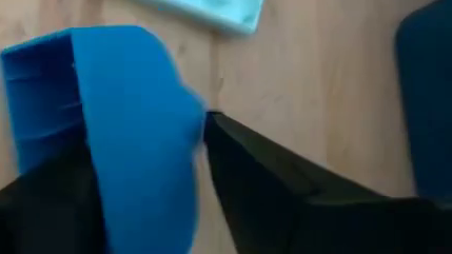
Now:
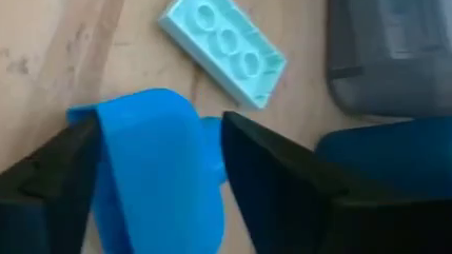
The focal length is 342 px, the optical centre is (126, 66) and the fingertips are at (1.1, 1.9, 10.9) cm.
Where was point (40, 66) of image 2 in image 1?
[36, 25]
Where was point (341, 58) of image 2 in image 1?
out of view
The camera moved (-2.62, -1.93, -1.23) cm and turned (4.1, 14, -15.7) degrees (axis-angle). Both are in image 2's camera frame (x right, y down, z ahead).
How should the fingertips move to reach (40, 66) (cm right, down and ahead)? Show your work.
Same point in image 1: (36, 25)
Lens distortion: small
With the camera's turn undone = (36, 25) rotated by (-4.1, -14, 15.7) degrees = (-46, 10)
Disparity in x = -46 - 40 = -86 px
Pixels from centre = -46 - 126 = -172 px
Depth = (focal length · move right - pixels from centre · move ahead) / disparity = (342 · (-2.62) - (-172) · (-1.23)) / (-86) = (-896.04 - 211.56) / (-86) = -1107.6 / (-86) = 12.9 cm
Right of the camera = (x - centre x) · depth / focal length = (40 - 126) · 12.9 / 342 = -3.2 cm
Down from the camera = (y - centre y) · depth / focal length = (66 - 66) · 12.9 / 342 = 0.0 cm
From the fingertips = (right, down, depth) - fingertips = (-3.2, 0.0, 12.9) - (1.1, 1.9, 10.9) = (-4.3, -1.9, 2.0) cm
Would closing now pinch that exact spot? no
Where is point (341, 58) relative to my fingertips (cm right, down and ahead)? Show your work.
Same point in image 1: out of view, so can't triangulate
Depth ≈ 19.7 cm
Right of the camera = (x - centre x) · depth / focal length = (341 - 126) · 19.7 / 342 = 12.4 cm
Down from the camera = (y - centre y) · depth / focal length = (58 - 66) · 19.7 / 342 = -0.5 cm
From the fingertips = (right, down, depth) - fingertips = (12.4, -0.5, 19.7) - (1.1, 1.9, 10.9) = (11.3, -2.4, 8.8) cm
Would closing now pinch that exact spot? no
